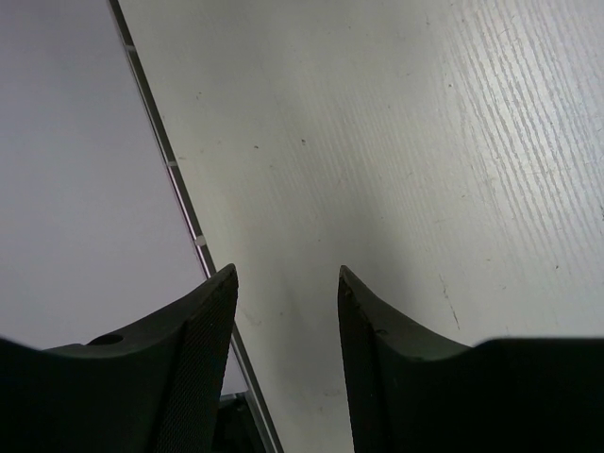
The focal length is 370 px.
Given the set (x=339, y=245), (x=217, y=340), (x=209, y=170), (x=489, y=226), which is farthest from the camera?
(x=209, y=170)

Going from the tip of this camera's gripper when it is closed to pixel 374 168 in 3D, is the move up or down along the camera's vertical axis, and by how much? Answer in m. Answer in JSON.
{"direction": "up", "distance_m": 0.057}

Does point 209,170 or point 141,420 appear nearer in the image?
point 141,420

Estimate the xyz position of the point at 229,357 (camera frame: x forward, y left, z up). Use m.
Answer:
(0.291, 0.057, -0.099)

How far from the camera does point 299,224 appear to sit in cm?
25.8

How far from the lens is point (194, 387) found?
8.9 cm

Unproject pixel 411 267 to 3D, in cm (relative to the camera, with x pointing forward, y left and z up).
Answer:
(23.7, -7.0, -2.3)

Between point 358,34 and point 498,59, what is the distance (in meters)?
0.083

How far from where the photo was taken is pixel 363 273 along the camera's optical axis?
0.812 feet

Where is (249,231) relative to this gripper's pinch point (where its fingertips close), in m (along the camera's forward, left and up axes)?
(0.123, 0.032, 0.017)

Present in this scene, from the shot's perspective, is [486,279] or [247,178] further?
[247,178]

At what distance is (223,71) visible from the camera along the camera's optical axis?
261mm

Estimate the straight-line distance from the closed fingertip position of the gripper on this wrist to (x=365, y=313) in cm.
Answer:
5.9

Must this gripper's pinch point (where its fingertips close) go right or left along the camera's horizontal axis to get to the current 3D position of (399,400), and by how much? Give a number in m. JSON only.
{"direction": "right", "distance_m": 0.021}

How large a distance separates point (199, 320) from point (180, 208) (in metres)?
0.211

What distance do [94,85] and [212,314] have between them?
28.1 centimetres

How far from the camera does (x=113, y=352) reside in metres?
0.063

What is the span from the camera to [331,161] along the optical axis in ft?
0.801

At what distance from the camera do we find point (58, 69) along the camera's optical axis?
1.016ft

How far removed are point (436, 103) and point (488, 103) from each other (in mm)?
28

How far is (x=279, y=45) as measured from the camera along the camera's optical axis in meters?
0.245

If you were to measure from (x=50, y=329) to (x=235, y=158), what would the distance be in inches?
10.51

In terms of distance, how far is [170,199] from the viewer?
0.951ft

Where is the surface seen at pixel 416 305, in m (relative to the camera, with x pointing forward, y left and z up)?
(0.239, -0.074, -0.047)

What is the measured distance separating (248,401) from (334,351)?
0.291 feet

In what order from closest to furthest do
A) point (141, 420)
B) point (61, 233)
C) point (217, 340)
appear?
point (141, 420)
point (217, 340)
point (61, 233)

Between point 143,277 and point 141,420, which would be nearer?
point 141,420
